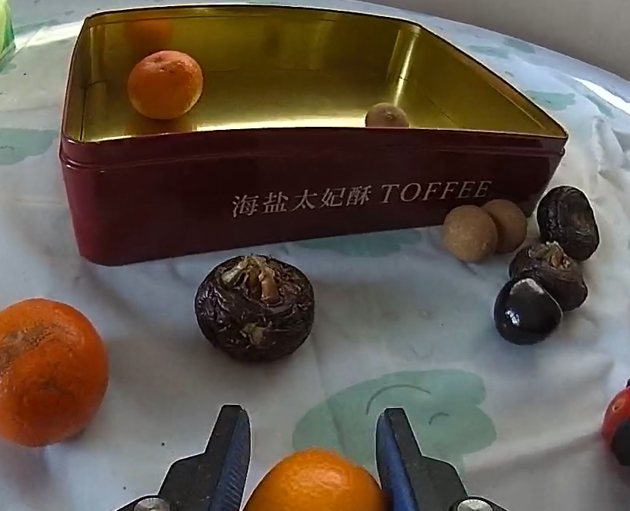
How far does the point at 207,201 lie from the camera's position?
0.539 feet

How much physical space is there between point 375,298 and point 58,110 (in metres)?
0.217

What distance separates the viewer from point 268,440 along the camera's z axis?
0.128 meters

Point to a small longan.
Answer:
[388, 116]

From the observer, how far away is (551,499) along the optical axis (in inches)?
4.94

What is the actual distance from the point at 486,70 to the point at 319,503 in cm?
26.9

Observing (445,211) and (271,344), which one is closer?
(271,344)

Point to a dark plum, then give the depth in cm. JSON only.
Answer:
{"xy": [528, 313], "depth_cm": 16.2}

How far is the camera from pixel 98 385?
0.113 meters

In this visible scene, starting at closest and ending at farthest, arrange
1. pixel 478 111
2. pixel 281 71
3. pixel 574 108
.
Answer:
pixel 478 111 < pixel 281 71 < pixel 574 108

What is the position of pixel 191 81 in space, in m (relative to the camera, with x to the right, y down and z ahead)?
(-0.065, -0.095, 0.237)

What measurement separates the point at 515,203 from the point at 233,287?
0.161 metres

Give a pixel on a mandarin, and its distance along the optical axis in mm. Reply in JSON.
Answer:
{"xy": [164, 84], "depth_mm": 229}

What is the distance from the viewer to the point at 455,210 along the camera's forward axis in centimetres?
20.1

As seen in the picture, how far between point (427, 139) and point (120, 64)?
0.687ft

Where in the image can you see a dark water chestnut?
(254,310)

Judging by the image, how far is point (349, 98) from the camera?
30.9 cm

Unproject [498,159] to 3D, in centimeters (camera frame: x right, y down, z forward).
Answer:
(8.5, -4.6, 20.5)

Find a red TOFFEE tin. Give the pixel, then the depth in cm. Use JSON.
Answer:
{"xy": [308, 214], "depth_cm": 18.6}

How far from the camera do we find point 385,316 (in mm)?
171

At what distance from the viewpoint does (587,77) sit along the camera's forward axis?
0.571 m

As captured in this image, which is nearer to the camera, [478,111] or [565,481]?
[565,481]
